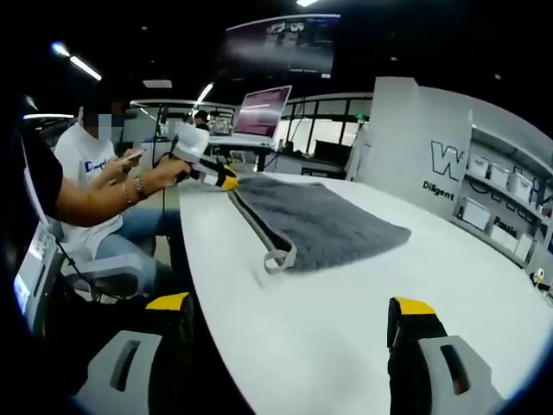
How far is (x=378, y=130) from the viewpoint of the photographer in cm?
247.7

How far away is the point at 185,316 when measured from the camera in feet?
0.251

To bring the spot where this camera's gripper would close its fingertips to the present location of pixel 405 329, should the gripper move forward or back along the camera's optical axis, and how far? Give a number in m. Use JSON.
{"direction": "back", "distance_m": 0.067}

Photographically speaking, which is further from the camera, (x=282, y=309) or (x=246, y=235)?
(x=246, y=235)

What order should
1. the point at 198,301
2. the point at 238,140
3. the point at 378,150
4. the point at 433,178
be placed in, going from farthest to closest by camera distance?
the point at 378,150
the point at 433,178
the point at 238,140
the point at 198,301

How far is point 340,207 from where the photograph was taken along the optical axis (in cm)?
46.7

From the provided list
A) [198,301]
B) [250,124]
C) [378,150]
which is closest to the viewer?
[198,301]

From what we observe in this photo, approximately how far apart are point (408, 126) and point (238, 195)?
9.646 ft

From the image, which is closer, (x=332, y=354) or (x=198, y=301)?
(x=332, y=354)

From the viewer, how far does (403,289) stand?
194 mm

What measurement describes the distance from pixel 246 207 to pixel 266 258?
172 millimetres

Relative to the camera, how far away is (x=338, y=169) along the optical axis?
2774 mm

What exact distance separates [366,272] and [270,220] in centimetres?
17.4

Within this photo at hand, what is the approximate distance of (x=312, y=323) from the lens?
137 millimetres

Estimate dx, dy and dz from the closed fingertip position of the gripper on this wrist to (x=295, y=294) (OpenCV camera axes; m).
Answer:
(-0.002, 0.023, 0.042)

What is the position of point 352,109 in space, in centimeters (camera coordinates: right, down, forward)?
(152.0, -244.7, 350.8)

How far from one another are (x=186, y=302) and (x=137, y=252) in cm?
59.4

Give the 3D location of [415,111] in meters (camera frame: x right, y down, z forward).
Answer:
(1.982, -1.616, 1.960)

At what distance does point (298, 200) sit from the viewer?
1.466 ft

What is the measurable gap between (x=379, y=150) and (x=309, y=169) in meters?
1.229

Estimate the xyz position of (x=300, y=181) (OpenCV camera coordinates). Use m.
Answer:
(0.055, -0.139, 0.752)

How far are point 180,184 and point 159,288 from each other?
318 mm

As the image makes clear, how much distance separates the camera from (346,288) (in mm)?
188

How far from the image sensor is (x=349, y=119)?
11.899ft

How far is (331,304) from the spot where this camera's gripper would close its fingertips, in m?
0.058

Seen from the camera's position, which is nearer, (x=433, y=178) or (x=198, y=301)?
(x=198, y=301)

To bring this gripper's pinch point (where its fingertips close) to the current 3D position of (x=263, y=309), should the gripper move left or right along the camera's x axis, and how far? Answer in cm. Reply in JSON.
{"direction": "left", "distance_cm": 3.2}
